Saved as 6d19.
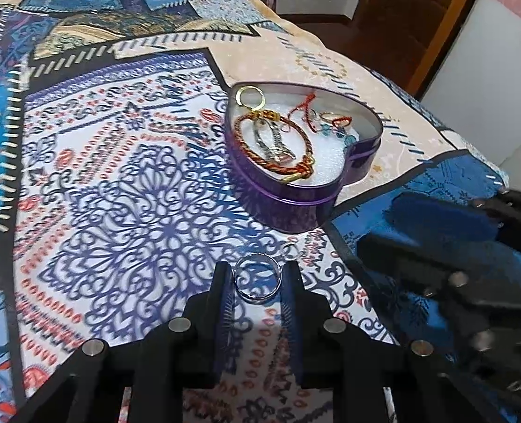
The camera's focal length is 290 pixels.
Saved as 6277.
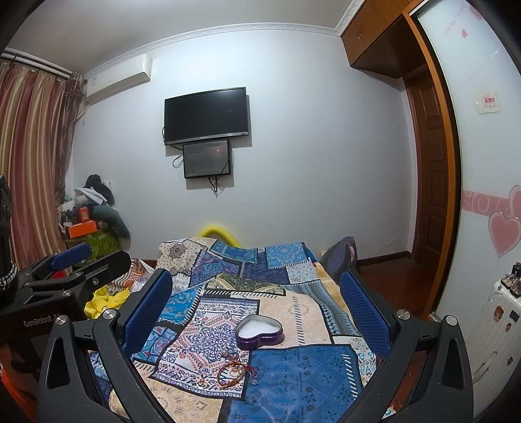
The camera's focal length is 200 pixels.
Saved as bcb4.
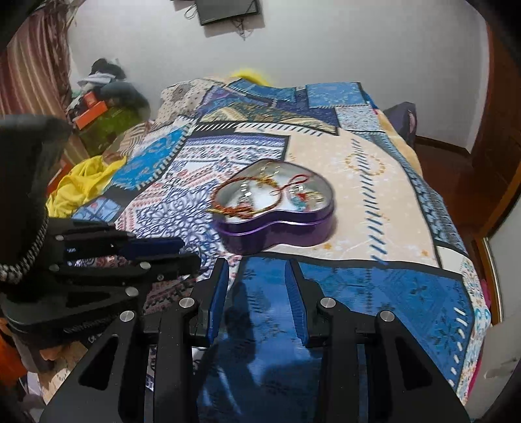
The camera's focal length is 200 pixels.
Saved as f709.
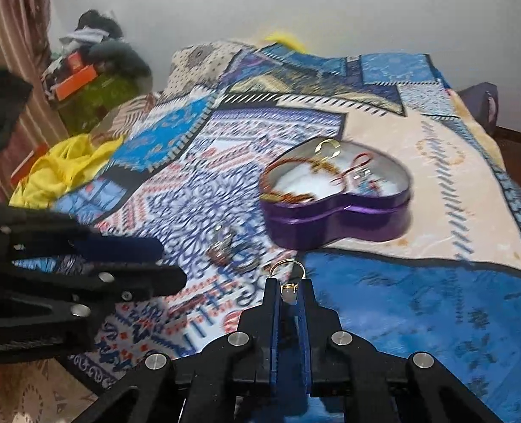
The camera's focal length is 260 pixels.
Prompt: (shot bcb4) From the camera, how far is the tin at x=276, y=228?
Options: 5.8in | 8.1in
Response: 5.8in

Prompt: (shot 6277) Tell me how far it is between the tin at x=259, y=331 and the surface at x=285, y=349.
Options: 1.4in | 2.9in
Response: 2.9in

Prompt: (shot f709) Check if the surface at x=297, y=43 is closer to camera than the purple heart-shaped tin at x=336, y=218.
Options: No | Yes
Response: No

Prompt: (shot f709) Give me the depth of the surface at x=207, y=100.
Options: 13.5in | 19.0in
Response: 13.5in

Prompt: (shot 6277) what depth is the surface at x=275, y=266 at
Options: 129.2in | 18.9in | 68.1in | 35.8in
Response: 35.8in

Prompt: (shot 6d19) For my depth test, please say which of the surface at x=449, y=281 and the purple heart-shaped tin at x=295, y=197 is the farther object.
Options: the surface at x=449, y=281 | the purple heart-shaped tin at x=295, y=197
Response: the purple heart-shaped tin at x=295, y=197

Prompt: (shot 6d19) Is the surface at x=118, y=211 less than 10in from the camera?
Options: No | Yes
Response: Yes

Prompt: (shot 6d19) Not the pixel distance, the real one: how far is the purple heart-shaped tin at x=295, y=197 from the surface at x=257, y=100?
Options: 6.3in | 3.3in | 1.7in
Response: 3.3in

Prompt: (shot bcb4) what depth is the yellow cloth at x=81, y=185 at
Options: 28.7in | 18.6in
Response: 18.6in

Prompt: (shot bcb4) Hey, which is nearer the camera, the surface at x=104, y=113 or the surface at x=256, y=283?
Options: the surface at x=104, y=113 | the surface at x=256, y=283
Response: the surface at x=256, y=283

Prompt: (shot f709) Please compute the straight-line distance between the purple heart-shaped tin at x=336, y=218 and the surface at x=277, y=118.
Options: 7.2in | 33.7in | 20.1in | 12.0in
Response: 7.2in

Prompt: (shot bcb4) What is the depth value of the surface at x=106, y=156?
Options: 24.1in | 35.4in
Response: 35.4in

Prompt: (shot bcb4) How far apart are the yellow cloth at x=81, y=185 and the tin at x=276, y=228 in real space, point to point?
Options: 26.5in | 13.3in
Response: 26.5in

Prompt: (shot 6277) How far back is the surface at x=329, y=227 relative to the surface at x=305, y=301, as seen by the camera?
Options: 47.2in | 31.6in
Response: 47.2in

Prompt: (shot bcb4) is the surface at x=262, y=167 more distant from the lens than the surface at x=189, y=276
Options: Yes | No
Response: Yes

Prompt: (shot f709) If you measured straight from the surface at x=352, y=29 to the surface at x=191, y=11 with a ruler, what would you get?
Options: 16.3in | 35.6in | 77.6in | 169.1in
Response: 35.6in

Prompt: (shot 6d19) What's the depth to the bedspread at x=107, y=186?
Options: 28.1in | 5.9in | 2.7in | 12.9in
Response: 5.9in

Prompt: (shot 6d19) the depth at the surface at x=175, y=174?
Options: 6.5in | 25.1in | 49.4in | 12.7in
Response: 6.5in

